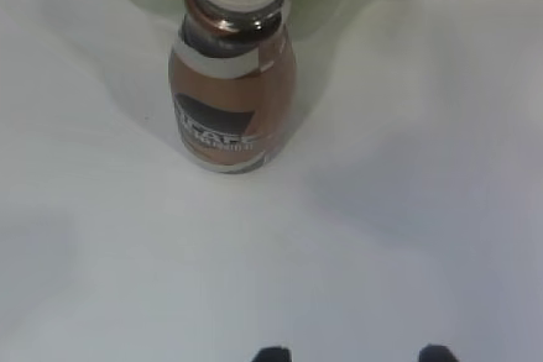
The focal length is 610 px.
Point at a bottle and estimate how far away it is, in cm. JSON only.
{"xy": [231, 62], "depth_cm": 23.4}
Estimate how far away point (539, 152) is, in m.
0.384
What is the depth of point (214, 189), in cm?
34.1
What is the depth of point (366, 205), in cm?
35.6
